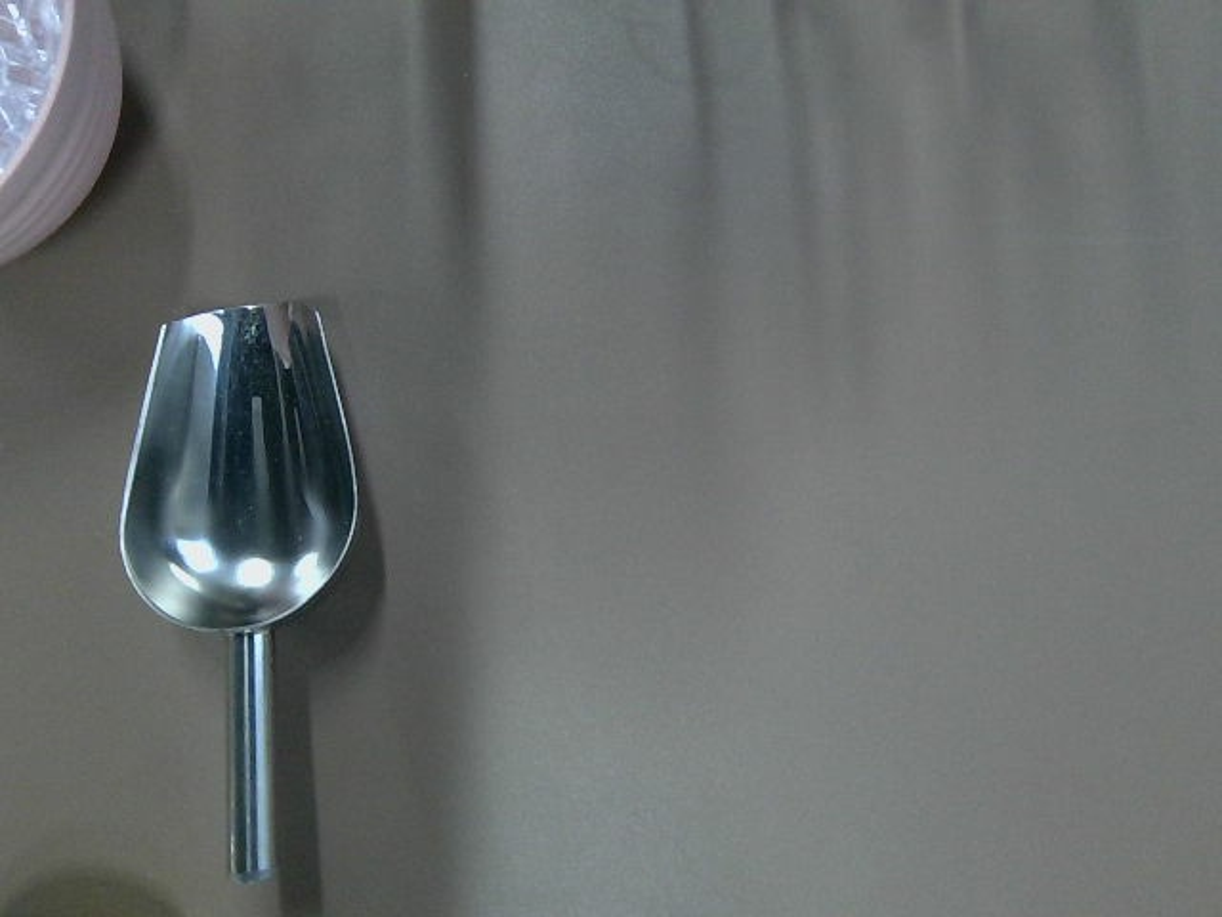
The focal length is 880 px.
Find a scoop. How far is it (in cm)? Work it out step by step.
Location: (239, 495)
Endpoints: (125, 562), (308, 600)
Apparent span = sqrt((308 - 125)^2 + (600 - 562)^2) = 187 px
True span: about 7.5 cm
Distance = focal length * true span / apparent span = 880 * 7.5 / 187 = 35.3 cm
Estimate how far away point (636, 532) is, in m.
0.397
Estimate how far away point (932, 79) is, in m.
0.407
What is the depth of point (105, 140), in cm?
36.6
